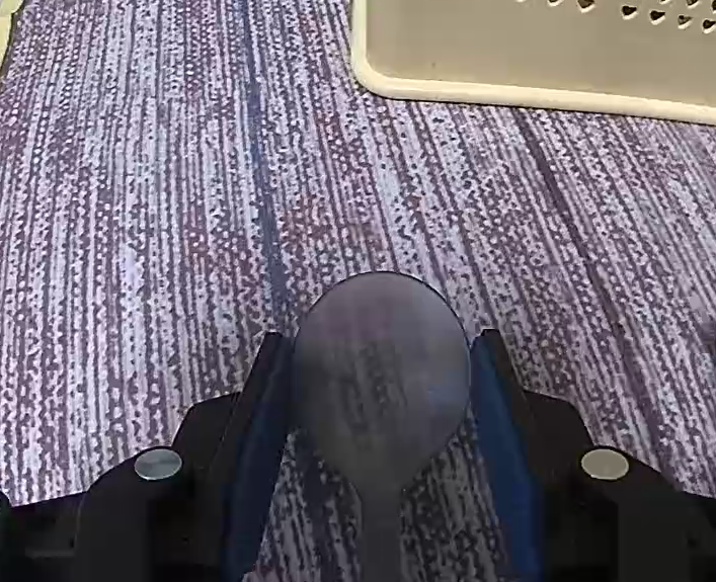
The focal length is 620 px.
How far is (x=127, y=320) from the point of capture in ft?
0.443

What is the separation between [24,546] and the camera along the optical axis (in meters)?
0.073

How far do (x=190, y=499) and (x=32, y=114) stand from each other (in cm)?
13.6

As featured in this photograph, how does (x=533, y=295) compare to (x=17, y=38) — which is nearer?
(x=533, y=295)

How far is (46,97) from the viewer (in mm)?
166

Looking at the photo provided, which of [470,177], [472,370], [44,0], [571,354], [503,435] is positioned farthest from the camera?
[44,0]

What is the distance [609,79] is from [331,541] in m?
0.143

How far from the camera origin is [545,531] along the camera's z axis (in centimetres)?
7.3

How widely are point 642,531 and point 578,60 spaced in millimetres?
134

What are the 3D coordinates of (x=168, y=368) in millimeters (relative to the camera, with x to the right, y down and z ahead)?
(-41, 18, 131)

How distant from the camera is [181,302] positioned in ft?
0.454

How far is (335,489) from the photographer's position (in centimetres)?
12.1

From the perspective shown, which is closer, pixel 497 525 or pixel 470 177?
pixel 497 525

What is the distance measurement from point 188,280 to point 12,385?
4.9cm

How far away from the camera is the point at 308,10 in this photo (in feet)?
0.618

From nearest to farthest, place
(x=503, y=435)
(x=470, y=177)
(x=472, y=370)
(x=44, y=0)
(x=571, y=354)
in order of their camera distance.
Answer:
(x=503, y=435) < (x=472, y=370) < (x=571, y=354) < (x=470, y=177) < (x=44, y=0)

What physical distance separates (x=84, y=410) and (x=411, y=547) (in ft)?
0.241

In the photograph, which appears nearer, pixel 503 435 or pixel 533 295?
pixel 503 435

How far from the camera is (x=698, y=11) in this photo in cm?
13.7

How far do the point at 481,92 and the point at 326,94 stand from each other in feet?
0.146

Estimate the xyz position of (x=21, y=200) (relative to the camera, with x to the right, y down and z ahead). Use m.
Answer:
(-0.090, -0.021, 0.148)

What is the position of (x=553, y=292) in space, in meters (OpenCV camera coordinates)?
(0.046, 0.001, 0.144)

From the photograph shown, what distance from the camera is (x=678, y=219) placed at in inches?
6.11
